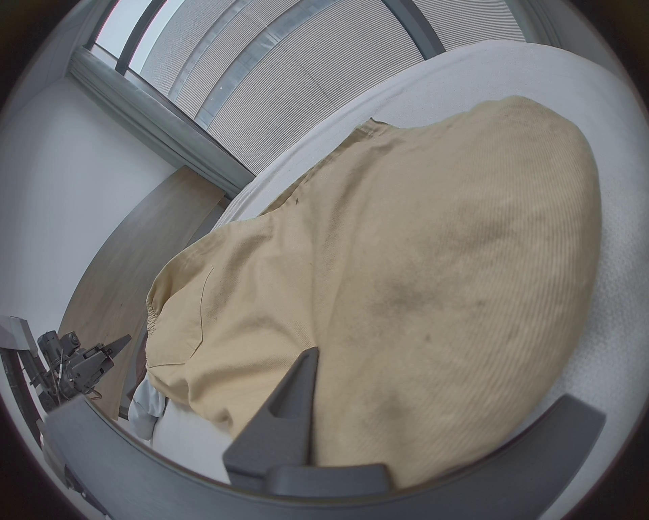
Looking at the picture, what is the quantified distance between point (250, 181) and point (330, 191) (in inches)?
45.67

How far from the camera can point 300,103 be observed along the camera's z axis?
0.785 m

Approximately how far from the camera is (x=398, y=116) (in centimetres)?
17.2

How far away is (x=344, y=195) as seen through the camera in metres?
0.165

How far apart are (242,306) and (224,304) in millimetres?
36

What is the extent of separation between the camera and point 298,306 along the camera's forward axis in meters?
0.140

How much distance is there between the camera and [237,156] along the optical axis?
103.6cm

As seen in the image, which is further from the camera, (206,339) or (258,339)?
(206,339)

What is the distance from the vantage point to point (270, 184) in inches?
16.58

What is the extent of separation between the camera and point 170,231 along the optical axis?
78.9 centimetres

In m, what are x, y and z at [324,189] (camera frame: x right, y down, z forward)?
(0.001, -0.083, 0.195)

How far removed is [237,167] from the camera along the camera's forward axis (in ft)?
3.355

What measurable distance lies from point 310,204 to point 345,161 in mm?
69

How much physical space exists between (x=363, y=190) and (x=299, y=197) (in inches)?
4.92

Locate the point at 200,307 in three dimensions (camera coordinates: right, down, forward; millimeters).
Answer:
(-157, 59, 191)

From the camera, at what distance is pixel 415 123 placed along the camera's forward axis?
13.8 cm

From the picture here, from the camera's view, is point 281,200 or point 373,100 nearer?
point 281,200

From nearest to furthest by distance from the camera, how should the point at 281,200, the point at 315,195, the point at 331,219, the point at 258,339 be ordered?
the point at 258,339 → the point at 331,219 → the point at 315,195 → the point at 281,200

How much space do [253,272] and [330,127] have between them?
417 millimetres

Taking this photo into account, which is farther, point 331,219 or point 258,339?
point 331,219

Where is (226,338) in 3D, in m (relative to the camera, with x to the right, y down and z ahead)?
(-0.096, 0.076, 0.150)

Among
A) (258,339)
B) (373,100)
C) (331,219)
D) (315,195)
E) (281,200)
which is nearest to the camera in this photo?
(258,339)

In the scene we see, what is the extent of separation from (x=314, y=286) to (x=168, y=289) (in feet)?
0.875
